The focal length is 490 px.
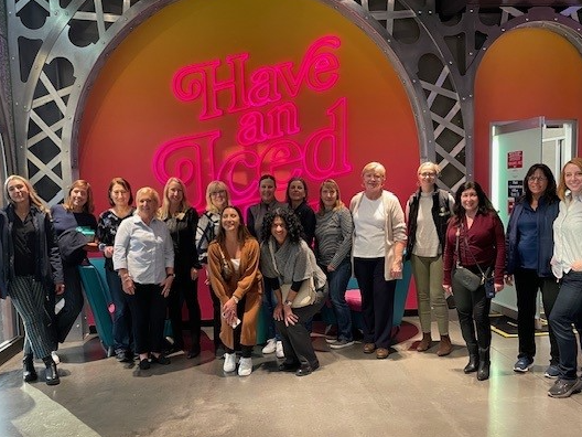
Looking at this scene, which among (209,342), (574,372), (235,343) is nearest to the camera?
(574,372)

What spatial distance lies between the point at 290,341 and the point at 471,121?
2.91 meters

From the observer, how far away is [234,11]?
15.8 ft

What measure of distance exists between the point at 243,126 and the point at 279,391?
2629 millimetres

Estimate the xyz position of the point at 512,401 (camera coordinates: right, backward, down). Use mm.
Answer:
(1396, -3129, 1152)

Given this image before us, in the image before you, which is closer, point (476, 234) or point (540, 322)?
point (476, 234)

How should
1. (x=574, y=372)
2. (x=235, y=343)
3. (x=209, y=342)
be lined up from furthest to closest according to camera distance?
(x=209, y=342) → (x=235, y=343) → (x=574, y=372)

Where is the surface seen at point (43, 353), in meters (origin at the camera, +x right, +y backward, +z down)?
(-1.79, -3.56, 0.98)

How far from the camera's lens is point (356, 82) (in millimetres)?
4995

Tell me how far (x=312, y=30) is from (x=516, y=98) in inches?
89.2

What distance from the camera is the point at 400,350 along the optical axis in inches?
162

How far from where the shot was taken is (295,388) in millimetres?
3406

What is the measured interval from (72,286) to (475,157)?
4.05 metres

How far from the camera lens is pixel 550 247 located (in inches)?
130

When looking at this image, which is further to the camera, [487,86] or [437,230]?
[487,86]

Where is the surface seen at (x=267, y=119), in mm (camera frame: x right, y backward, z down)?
(-237, -4936, -985)

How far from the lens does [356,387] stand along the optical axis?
3.40 m

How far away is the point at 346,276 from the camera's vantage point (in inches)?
164

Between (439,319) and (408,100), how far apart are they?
225cm

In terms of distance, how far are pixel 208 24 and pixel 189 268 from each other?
7.92 ft

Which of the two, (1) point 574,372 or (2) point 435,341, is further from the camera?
(2) point 435,341

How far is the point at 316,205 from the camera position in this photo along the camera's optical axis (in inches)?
199

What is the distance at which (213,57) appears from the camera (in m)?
4.84
